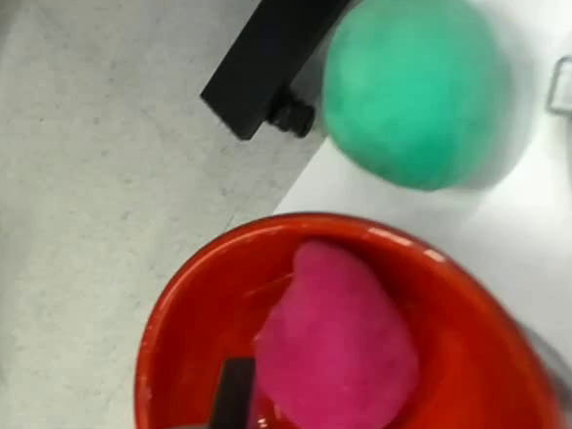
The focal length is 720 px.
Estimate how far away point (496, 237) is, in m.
0.28
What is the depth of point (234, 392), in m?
0.14
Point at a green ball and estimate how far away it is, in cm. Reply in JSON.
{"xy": [414, 94], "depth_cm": 22.4}
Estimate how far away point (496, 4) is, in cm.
26.2
